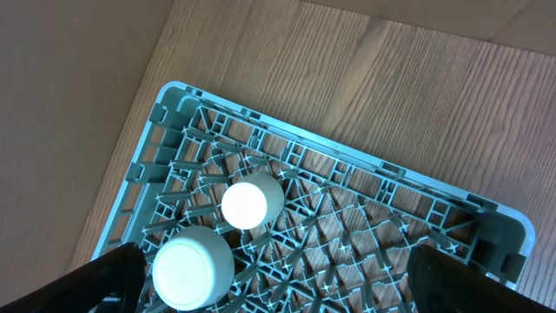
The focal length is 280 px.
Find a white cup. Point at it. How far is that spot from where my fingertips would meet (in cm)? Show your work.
Where the fingertips would meet: at (275, 258), depth ≈ 9.5 cm
White cup: at (194, 259), depth ≈ 38.2 cm
Forward = object depth - fingertip depth = 38.2 - 9.5 = 28.7 cm
Right of the fingertips ≈ -11.1 cm
Down from the fingertips ≈ 10.7 cm
Distance = sqrt(forward^2 + right^2 + down^2) = sqrt(28.7^2 + (-11.1)^2 + 10.7^2) = 32.6 cm
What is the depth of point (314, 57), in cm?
46.8
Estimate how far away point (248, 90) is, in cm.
49.3
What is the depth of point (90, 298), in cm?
6.9
